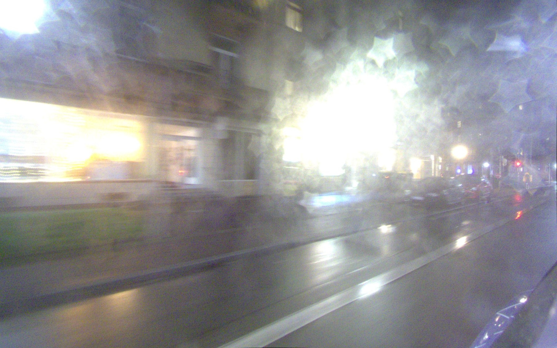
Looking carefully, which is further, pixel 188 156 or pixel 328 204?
pixel 188 156

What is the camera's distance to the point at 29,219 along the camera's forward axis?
6090 millimetres

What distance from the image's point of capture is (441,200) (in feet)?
42.4

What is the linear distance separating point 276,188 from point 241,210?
553 cm

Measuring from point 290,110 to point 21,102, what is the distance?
35.8 feet

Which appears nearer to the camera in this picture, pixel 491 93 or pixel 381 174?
pixel 381 174

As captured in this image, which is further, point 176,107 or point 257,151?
point 257,151

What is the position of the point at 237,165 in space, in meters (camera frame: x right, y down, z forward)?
(-1.78, -0.23, 13.69)

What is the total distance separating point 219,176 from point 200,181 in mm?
894

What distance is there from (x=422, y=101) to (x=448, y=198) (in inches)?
588

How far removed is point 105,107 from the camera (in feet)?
32.8

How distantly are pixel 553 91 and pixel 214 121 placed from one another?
8798cm

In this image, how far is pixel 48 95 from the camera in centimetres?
902

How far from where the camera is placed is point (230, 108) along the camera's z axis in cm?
1316

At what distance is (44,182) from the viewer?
9006mm

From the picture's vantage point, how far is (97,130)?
14625mm

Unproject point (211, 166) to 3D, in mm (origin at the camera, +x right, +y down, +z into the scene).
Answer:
(-2775, -172, 12540)

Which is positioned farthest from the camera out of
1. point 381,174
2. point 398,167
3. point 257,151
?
point 398,167

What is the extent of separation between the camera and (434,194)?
13.0 meters

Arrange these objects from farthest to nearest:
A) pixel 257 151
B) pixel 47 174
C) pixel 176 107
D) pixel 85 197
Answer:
pixel 257 151
pixel 176 107
pixel 85 197
pixel 47 174

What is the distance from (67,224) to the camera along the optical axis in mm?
5713

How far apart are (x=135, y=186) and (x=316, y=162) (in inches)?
381

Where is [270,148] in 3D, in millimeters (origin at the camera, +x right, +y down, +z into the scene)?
(-206, -1068, 14630)
